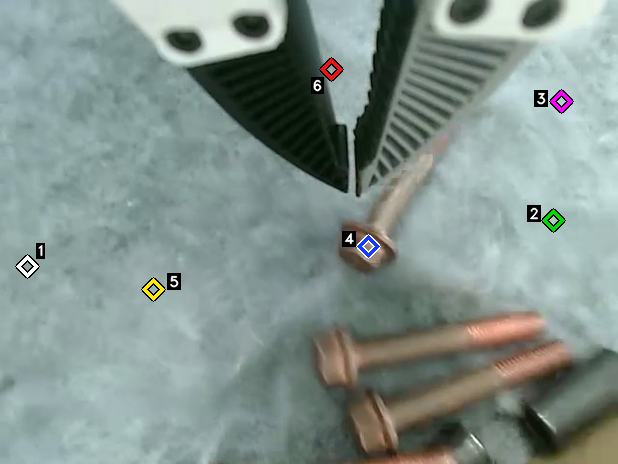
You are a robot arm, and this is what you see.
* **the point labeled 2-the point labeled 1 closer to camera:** The point labeled 1.
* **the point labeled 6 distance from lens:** 0.17 m.
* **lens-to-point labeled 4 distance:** 0.15 m.
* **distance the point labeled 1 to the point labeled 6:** 0.13 m.
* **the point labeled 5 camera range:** 0.14 m.
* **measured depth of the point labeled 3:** 0.18 m.
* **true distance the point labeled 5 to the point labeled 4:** 0.07 m.
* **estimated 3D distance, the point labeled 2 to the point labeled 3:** 0.05 m.
